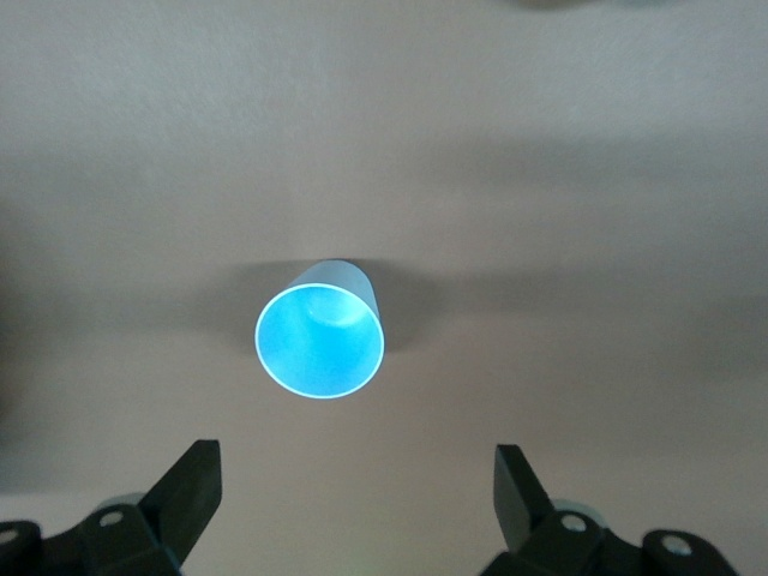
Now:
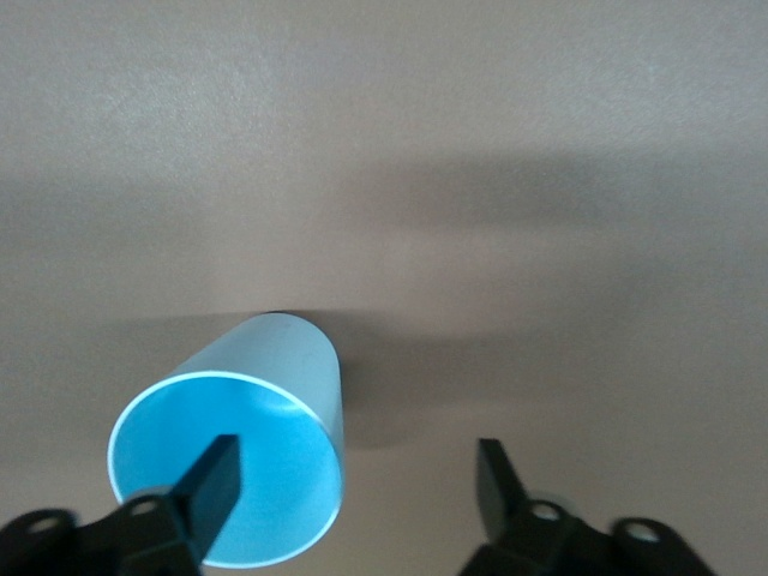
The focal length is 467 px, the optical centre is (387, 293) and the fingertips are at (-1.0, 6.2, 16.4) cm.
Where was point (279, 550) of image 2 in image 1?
[338, 389]
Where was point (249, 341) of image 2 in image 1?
[328, 273]
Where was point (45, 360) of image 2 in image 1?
[179, 290]
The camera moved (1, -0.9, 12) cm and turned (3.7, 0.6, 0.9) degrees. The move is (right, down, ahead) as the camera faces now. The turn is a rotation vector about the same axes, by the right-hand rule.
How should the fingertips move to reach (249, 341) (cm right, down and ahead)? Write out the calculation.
Same point in image 1: (328, 273)
Lens distortion: small
Corrected for the turn = (328, 273) rotated by (-3.7, -0.6, -0.9) degrees = (323, 304)
Disparity in x = 323 − 249 = 74 px
Pixels from centre = 323 − 387 = -64 px
Depth = (focal length × move right − pixels from centre × move ahead) / disparity = (467 × 1 − (-64) × 12) / 74 = (467 − (-768)) / 74 = 1235 / 74 = 16.7 cm
Right of the camera = (x − centre x) × depth / focal length = (249 − 387) × 16.7 / 467 = -4.9 cm
Down from the camera = (y − centre y) × depth / focal length = (341 − 293) × 16.7 / 467 = 1.7 cm
From the fingertips = (right, down, depth) − fingertips = (-4.9, 1.7, 16.7) − (-1.0, 6.2, 16.4) = (-3.9, -4.5, 0.3) cm
Would the fingertips close on that exact spot? no
